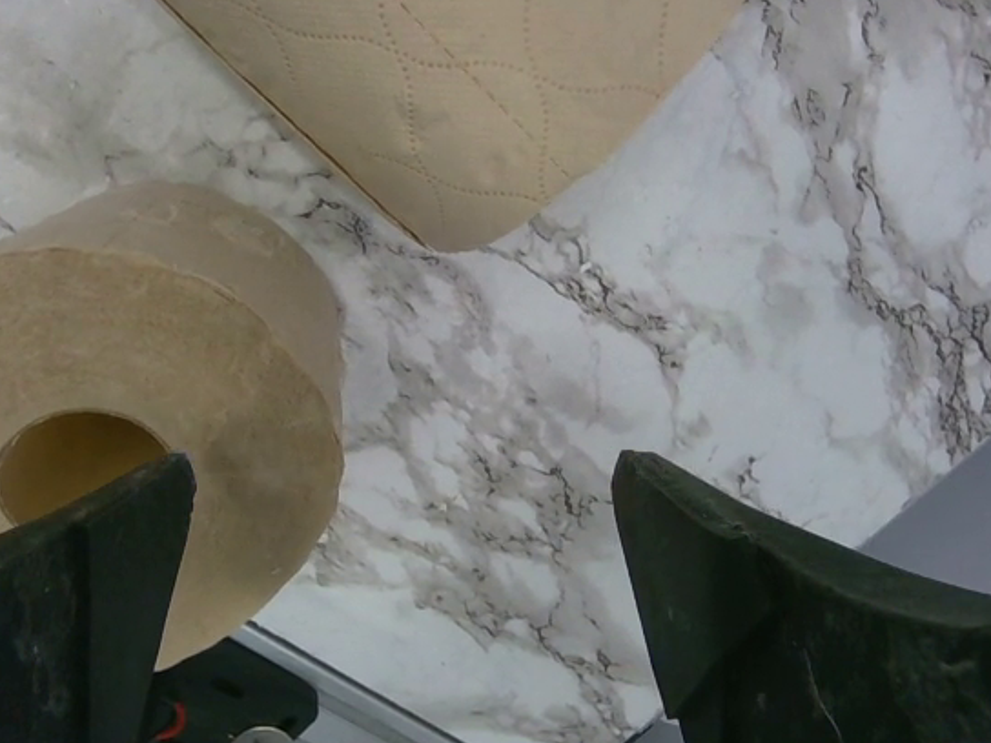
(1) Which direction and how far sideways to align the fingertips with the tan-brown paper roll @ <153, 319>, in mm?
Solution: Roughly 51 mm left.
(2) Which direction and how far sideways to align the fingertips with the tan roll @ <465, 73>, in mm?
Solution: Roughly 14 mm right.
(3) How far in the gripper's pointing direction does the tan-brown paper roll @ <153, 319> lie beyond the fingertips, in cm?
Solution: Roughly 2.4 cm ahead of the tips.
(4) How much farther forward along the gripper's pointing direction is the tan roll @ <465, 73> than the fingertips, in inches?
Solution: The tan roll @ <465, 73>: 2.4 in.
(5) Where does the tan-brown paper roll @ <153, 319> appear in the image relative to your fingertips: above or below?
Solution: The tan-brown paper roll @ <153, 319> appears above the fingertips in the image.
